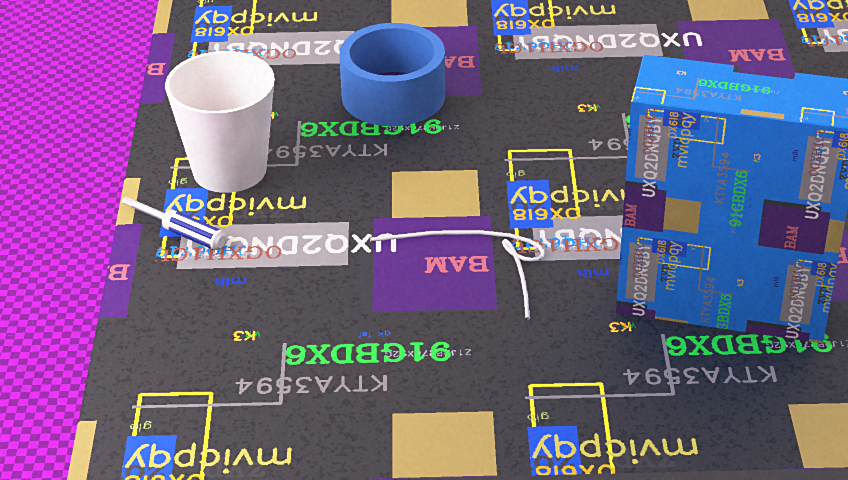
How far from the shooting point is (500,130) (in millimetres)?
1523

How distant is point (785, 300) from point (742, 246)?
0.059 m

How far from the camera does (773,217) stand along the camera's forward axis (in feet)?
4.076

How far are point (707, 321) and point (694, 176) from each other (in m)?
0.138

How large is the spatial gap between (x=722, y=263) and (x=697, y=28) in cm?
42.6

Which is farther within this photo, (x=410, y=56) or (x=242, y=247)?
(x=410, y=56)

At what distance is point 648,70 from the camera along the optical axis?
4.057 ft

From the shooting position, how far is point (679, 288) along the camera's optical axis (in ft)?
4.283

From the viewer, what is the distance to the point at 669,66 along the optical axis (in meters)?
1.240

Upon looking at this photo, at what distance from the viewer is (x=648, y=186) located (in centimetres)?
125.2

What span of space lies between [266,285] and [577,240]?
10.05 inches

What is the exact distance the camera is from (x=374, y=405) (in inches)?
49.81

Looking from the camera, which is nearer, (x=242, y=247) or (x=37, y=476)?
(x=242, y=247)

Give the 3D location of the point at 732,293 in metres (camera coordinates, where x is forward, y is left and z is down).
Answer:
(1.296, -0.232, 0.040)

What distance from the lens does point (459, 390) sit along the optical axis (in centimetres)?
127.6

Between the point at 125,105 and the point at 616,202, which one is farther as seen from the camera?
the point at 125,105

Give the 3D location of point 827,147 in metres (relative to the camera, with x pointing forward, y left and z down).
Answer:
(1.193, -0.279, -0.064)
